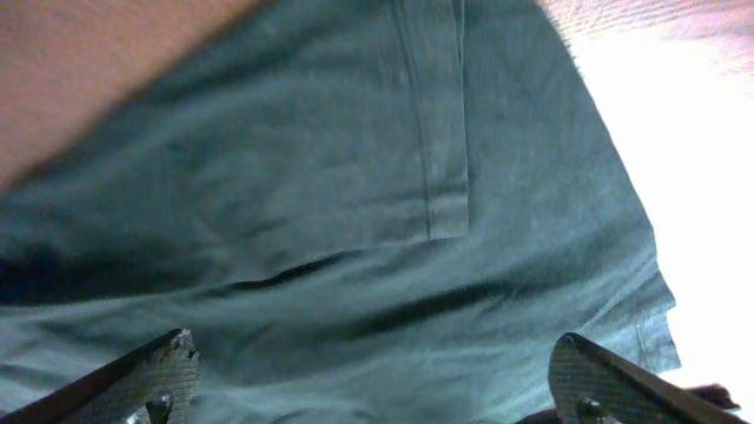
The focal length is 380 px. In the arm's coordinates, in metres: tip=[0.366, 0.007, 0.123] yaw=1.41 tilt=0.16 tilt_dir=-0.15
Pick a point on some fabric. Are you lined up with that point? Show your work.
Fabric: at (349, 204)
Spot straight below the gripper: (374, 136)
Offset right in the image ≈ -0.015 m
Offset up in the image ≈ -0.043 m
Image right, in the arm's axes = (cos(yaw), sin(yaw)) = (cos(1.41), sin(1.41)) = (0.160, 0.987)
Image up, in the arm's axes = (-sin(yaw), cos(yaw)) = (-0.987, 0.160)
Move = offset right × image right + offset up × image up = -0.015 × (0.160, 0.987) + (-0.043) × (-0.987, 0.160) = (0.040, -0.022) m
New position = tip + move = (0.366, 0.007) + (0.040, -0.022) = (0.406, -0.015) m
Distance to move = √(0.040² + (-0.022)²) = 0.046 m
Lined up (within 0.02 m)? 0.046 ≥ 0.02, so no
